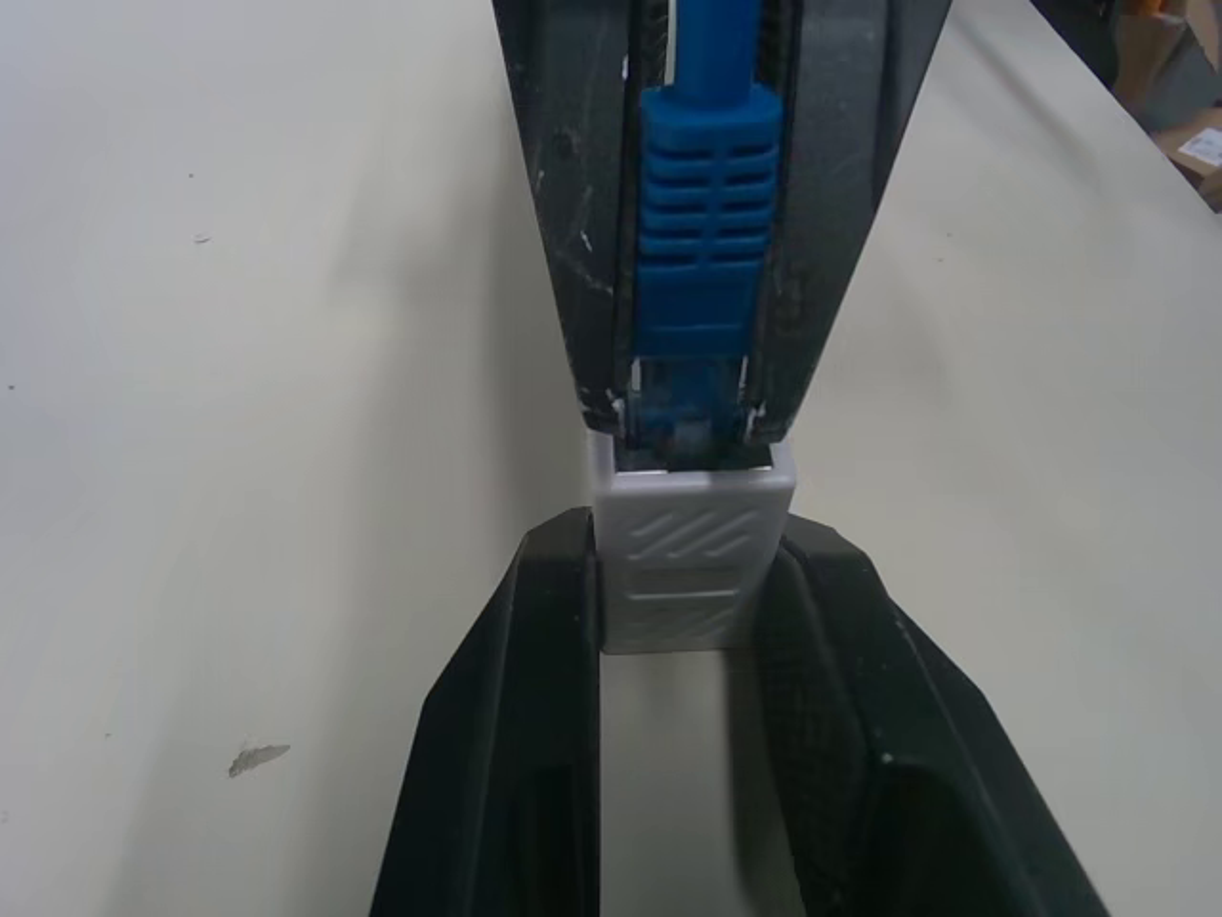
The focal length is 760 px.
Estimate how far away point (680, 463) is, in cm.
7.2
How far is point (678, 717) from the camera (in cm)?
9.0
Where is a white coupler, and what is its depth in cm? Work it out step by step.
Pixel: (692, 547)
Edge pixels: (596, 544), (778, 544)
Size in the image = 778 − 596 = 182 px
Real size ≈ 1.9 cm
Distance = focal length × real size / size in the image = 760 × 1.9 / 182 = 7.9 cm
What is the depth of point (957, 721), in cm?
6.2
